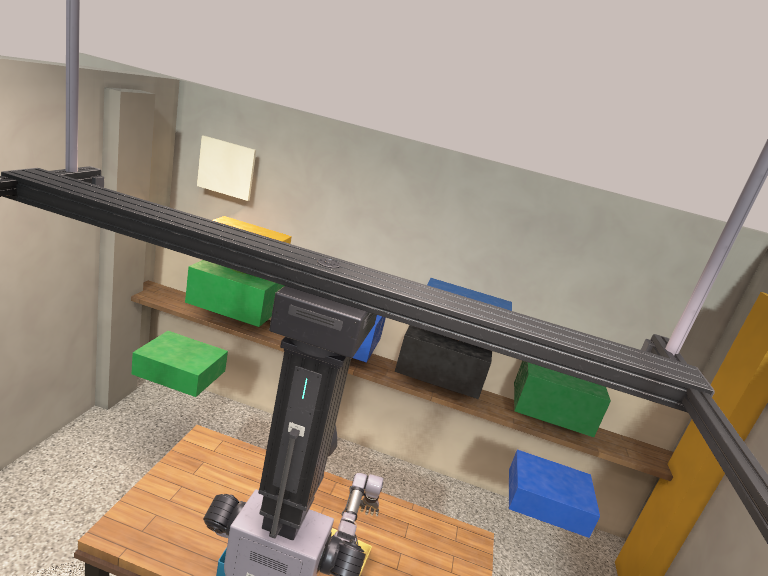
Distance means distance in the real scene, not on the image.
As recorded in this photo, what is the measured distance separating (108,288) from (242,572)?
2866 mm

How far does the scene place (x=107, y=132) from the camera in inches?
133.98

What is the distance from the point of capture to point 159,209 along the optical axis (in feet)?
4.553

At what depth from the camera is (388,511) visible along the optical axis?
2741 millimetres

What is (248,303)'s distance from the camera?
12.332 ft

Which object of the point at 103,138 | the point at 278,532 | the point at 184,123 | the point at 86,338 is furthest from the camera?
the point at 184,123

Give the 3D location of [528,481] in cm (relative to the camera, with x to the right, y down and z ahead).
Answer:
(81.0, 108.4, 286.0)

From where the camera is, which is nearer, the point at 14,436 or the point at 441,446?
the point at 14,436

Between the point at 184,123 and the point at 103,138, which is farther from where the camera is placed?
the point at 184,123

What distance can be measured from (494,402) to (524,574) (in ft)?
3.955

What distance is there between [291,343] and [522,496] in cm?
206.2

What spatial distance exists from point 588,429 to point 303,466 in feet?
8.600

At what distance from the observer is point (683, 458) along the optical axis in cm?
340.1

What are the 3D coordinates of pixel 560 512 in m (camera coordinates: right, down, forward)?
(0.961, 1.223, 2.780)

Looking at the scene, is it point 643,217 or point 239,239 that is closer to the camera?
point 239,239

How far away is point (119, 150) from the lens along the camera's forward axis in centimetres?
343.7

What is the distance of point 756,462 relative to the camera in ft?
2.940

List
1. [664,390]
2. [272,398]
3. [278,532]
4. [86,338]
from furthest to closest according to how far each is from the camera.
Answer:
1. [272,398]
2. [86,338]
3. [278,532]
4. [664,390]

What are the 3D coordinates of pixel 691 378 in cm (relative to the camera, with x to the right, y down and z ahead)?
(69.5, 20.4, 115.3)

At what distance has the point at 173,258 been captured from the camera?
14.287ft

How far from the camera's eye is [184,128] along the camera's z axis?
13.543 ft

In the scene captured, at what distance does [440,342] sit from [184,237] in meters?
2.493

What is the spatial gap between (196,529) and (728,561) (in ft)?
9.479
